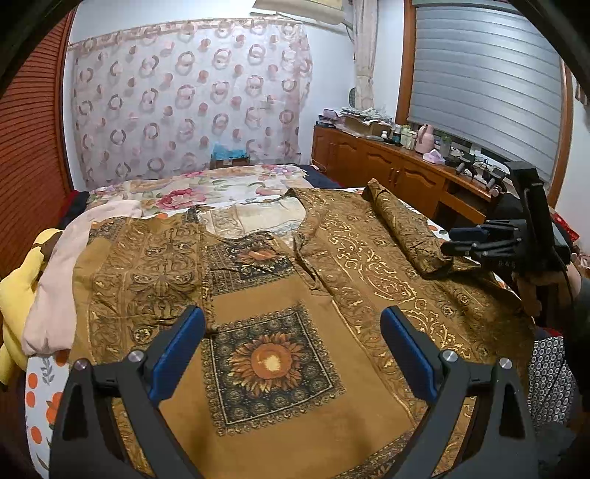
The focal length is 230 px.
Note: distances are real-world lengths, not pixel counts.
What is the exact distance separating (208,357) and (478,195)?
1.508 metres

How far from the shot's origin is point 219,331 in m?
0.187

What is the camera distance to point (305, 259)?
27.1cm

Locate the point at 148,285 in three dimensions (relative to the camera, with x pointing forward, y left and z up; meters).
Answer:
(0.190, 0.144, -0.039)

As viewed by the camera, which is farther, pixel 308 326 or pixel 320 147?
pixel 320 147

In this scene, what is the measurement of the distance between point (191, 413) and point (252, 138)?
2189 millimetres

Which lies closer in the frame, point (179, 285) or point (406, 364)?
point (406, 364)

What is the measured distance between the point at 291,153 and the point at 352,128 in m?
0.718

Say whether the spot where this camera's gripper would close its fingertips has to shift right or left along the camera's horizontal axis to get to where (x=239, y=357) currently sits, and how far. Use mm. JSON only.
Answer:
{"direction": "left", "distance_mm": 44}

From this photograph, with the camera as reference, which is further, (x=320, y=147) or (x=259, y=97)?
(x=320, y=147)

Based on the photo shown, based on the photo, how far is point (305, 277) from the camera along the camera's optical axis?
0.241 meters

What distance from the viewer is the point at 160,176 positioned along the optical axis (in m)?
1.758

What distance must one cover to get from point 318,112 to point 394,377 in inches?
96.59

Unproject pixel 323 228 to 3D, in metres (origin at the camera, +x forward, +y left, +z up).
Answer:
(0.341, -0.045, 0.025)

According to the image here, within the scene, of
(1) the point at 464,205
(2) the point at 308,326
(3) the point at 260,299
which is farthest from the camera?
(1) the point at 464,205

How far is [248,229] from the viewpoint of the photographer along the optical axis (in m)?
0.324

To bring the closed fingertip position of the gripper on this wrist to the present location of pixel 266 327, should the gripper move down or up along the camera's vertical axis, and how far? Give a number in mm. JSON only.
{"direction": "down", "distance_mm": 39}

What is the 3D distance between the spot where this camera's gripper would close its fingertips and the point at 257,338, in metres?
0.078

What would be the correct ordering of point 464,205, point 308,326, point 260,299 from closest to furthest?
point 308,326
point 260,299
point 464,205

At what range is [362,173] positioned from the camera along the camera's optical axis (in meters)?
1.731

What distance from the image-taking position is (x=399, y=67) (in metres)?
1.406

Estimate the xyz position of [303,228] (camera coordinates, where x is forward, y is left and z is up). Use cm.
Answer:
(32.9, -1.5, 2.4)

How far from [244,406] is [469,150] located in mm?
1951

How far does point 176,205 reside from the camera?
97.3 cm

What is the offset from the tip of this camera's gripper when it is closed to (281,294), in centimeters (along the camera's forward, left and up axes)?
(9.6, 1.2, -1.5)

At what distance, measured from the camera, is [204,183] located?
1186 mm

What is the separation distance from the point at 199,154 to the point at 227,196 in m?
1.095
